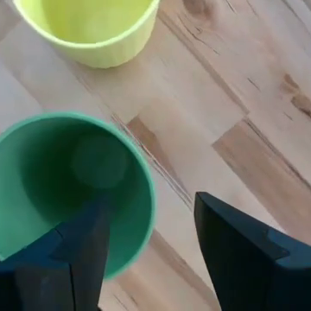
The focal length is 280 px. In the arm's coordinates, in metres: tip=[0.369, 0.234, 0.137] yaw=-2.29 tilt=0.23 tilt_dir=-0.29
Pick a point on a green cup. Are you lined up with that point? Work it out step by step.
Green cup: pixel (63, 187)
Going straight down, the gripper lands at: (156, 153)
Gap right in the image ≈ -0.078 m
Gap up in the image ≈ -0.025 m
Image right, in the arm's axes = (cos(yaw), sin(yaw)) = (cos(-2.29), sin(-2.29)) = (-0.659, -0.752)
Image up, in the arm's axes = (-sin(yaw), cos(yaw)) = (0.752, -0.659)
Move = gap right × image right + gap up × image up = -0.078 × (-0.659, -0.752) + (-0.025) × (0.752, -0.659) = (0.033, 0.075) m
Target = tip + move = (0.369, 0.234) + (0.033, 0.075) = (0.402, 0.309) m
Distance to move = √(0.033² + 0.075²) = 0.082 m
Lined up (within 0.02 m)? 0.082 ≥ 0.02, so no
